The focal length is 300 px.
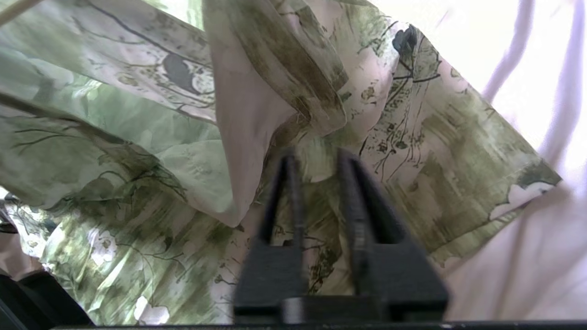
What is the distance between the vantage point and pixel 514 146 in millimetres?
214

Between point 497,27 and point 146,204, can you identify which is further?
point 146,204

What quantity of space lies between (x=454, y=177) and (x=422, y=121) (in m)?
0.050

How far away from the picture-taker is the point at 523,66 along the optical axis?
0.215 meters

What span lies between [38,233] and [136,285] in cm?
15.8

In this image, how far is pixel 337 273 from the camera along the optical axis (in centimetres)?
26.1

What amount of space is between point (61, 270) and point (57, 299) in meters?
0.167

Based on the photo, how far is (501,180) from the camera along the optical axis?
0.710ft

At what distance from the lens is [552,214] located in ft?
0.679

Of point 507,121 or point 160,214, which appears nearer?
point 507,121

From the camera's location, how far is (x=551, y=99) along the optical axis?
212 millimetres

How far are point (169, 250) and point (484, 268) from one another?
0.294 meters

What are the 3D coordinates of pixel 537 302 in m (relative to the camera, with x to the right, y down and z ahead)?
(0.182, 0.102, 0.220)

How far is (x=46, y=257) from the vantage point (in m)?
0.368

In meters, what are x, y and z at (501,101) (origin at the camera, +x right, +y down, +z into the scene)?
(0.152, -0.048, 0.217)

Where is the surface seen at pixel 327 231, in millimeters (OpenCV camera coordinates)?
(29, 58, 265)

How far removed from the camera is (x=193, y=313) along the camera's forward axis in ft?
0.999

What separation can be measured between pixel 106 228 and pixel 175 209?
9.1 centimetres

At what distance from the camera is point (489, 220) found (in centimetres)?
22.0

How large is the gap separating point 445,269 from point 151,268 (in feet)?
0.958

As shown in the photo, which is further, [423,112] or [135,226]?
[135,226]
